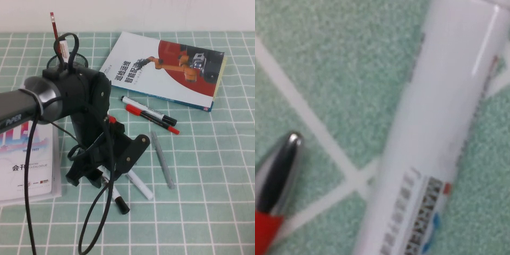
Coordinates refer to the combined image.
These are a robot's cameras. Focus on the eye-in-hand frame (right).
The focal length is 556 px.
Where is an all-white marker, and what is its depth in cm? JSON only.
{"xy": [426, 185], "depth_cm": 10.4}
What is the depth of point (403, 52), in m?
0.104
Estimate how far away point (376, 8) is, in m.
0.100
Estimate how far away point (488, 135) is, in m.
0.108
